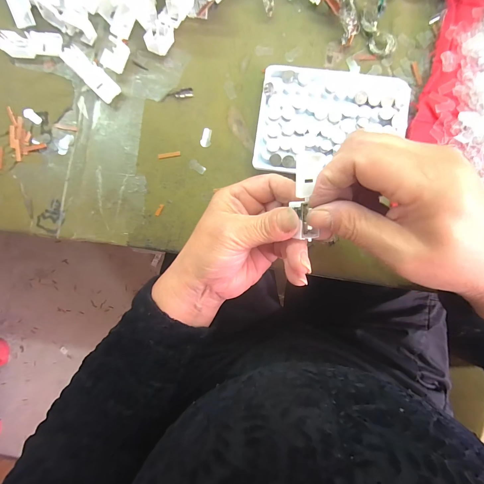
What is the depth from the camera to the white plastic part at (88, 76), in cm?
24.6
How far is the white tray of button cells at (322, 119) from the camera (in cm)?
23.7
